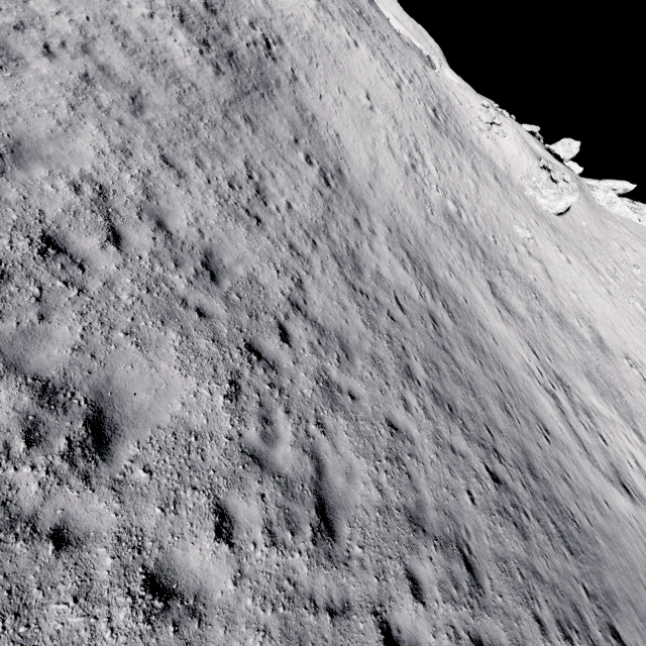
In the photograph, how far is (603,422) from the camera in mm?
17641

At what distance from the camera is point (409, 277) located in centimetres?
1392

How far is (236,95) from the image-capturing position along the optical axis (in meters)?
12.5

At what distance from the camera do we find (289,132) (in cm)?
1361

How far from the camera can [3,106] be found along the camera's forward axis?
6.70 metres

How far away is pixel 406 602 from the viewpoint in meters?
6.06

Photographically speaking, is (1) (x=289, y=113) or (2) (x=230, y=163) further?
(1) (x=289, y=113)

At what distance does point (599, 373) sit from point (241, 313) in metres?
23.9

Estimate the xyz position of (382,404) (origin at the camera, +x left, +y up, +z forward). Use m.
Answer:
(-1.59, -2.18, 8.67)

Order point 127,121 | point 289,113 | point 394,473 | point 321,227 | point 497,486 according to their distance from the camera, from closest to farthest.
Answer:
point 394,473 < point 127,121 < point 497,486 < point 321,227 < point 289,113

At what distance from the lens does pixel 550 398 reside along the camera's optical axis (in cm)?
1596

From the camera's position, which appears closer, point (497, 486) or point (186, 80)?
point (497, 486)

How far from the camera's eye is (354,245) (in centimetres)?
1251

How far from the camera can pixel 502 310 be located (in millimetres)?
18719

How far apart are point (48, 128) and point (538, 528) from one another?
53.8 ft

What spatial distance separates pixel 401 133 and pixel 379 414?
71.5 ft

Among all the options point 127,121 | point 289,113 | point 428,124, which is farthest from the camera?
point 428,124

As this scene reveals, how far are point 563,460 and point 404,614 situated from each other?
36.0 feet

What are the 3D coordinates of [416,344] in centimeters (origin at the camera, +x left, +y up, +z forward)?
(-328, -76, 1136)

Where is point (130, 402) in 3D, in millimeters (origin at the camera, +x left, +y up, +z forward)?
(3102, -1278, 5211)

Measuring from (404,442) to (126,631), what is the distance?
635 centimetres

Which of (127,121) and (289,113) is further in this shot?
(289,113)

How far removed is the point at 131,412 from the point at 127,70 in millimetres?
10323
